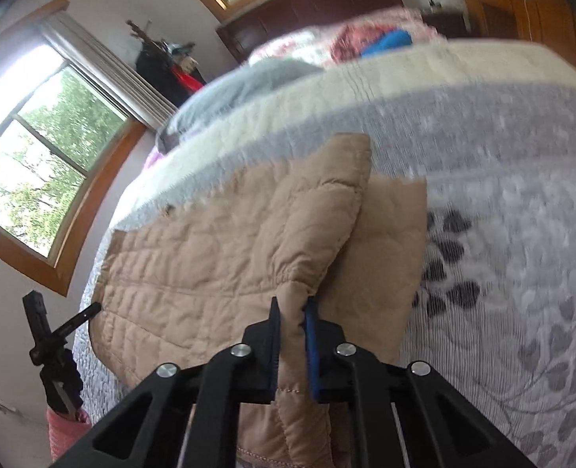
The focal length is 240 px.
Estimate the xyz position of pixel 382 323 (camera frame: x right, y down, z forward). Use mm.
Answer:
(59, 55, 135)

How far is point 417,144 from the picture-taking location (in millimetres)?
223

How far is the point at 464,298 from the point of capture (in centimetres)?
14.0

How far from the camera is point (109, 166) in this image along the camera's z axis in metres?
1.431

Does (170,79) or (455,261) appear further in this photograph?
(170,79)

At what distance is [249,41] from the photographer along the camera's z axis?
1.933 m

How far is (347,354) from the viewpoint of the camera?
7.3 centimetres

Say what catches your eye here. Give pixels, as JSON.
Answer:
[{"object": "jacket", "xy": [213, 264]}, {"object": "quilt", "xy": [521, 217]}, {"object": "black tripod-like stand", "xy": [51, 355]}, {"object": "window", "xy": [35, 146]}]

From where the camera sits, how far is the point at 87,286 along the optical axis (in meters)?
0.677

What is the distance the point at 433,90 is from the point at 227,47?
2665 mm

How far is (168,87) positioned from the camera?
174.8 cm

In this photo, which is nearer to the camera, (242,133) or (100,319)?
(100,319)

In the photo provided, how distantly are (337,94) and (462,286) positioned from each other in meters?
0.349

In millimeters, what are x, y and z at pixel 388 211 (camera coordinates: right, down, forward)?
(75, -18, 171)

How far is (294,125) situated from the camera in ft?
1.217

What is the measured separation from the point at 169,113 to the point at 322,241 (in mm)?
2175

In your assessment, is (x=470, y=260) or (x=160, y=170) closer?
(x=470, y=260)

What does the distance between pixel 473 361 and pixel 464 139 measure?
21.4 cm
